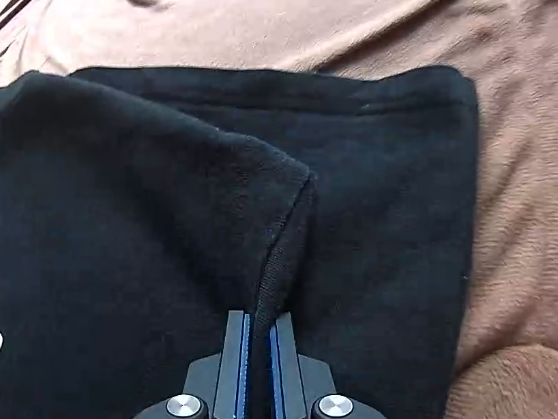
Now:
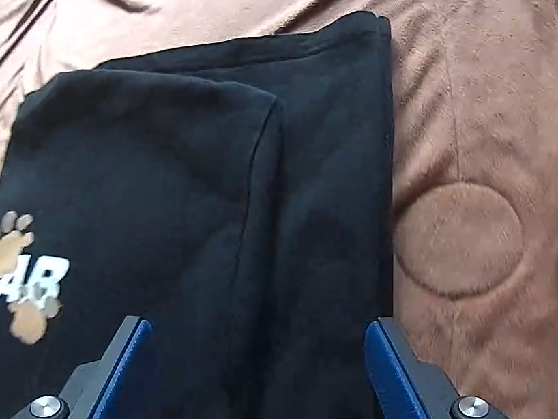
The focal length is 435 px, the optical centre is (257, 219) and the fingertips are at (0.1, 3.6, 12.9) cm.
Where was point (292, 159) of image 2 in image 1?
[322, 273]
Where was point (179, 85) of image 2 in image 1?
[173, 127]
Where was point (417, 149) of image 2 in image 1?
[493, 287]
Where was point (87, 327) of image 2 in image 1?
out of view
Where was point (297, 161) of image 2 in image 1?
[329, 278]
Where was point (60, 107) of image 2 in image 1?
[26, 118]
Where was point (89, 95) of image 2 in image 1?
[60, 111]
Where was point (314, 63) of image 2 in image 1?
[369, 129]
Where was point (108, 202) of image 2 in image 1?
[69, 266]
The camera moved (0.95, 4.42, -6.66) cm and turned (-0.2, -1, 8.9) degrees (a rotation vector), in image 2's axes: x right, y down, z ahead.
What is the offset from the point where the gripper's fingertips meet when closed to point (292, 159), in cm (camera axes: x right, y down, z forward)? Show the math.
Match in image 1: (322, 273)
Lens distortion: small
Without the rotation = (322, 273) rotated by (0.2, 1, -8.9) degrees = (337, 260)
Shift in y = 260 - 159 = 101 px
Pixels from centre = 260 - 219 = 41 px
Depth = (focal length * move down - pixels from centre * move ahead) / shift = (435 * 4.42 - 41 * (-6.66)) / 101 = (1922.7 - (-273.06)) / 101 = 2195.76 / 101 = 21.7 cm
Right of the camera = (x - centre x) * depth / focal length = (292 - 257) * 21.7 / 435 = 1.7 cm
Down from the camera = (y - centre y) * depth / focal length = (159 - 219) * 21.7 / 435 = -3.0 cm
Offset = (right, down, depth) - fingertips = (1.7, -3.0, 21.7) - (0.1, 3.6, 12.9) = (1.6, -6.6, 8.8) cm
Between the fingers? no
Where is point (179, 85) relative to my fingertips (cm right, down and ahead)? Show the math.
Match in image 1: (173, 127)
Lens distortion: too large to triangulate
Depth by eye ≈ 24.7 cm
Right of the camera ≈ -4.7 cm
Down from the camera ≈ -8.0 cm
Offset = (right, down, depth) - fingertips = (-4.7, -8.0, 24.7) - (0.1, 3.6, 12.9) = (-4.8, -11.6, 11.8) cm
Between the fingers? no
